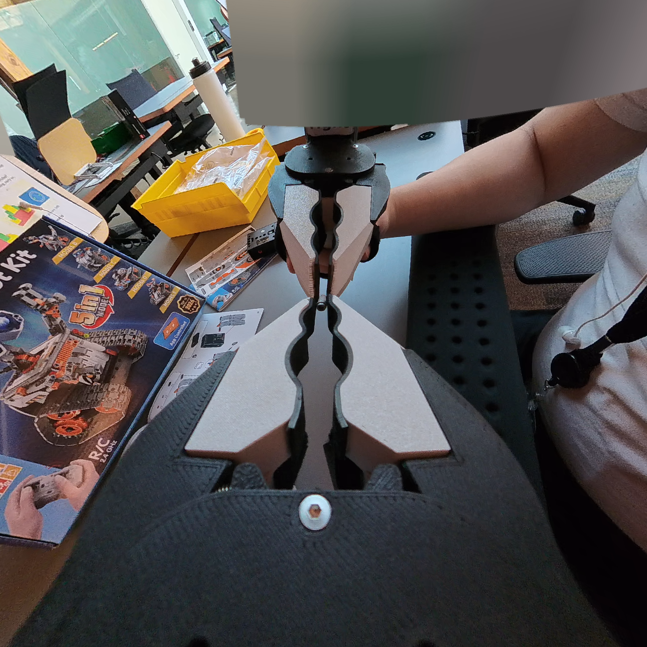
distance from the printed leaflet located at x=210, y=336 to the grey table located at x=392, y=308 is roughly 28.1 cm
The camera's distance to the yellow bin located at x=206, y=196 comes out to 55.3 cm.
Looking at the surface at x=22, y=376 and the printed leaflet located at x=210, y=336, the one further back is the printed leaflet located at x=210, y=336.
Comparing the small black block located at x=260, y=241 with the large blue toy-kit box located at x=80, y=350, the object at greater depth is the small black block.
Seen from the camera, the surface at x=376, y=271 lies at a depth of 39.0 cm.
